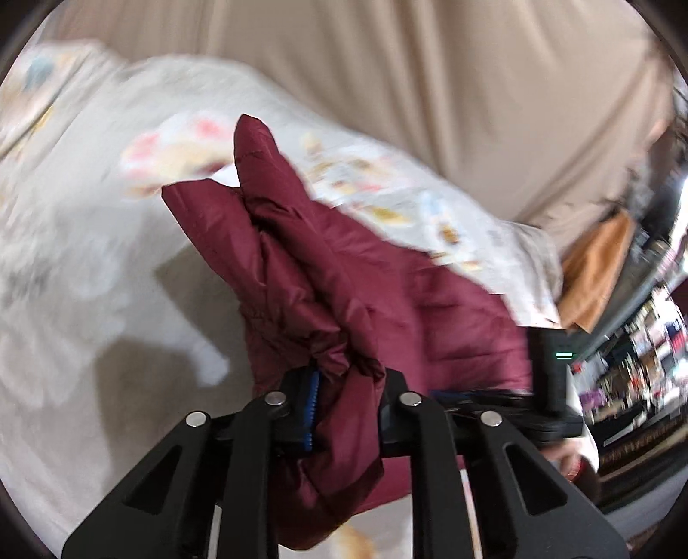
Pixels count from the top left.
I'd like the distance from the camera to point 262,265.
10.9 centimetres

I'd like the distance from the camera to point 178,438.
5.6 centimetres

I'd like the distance from the camera to point 228,102.
38.2 centimetres

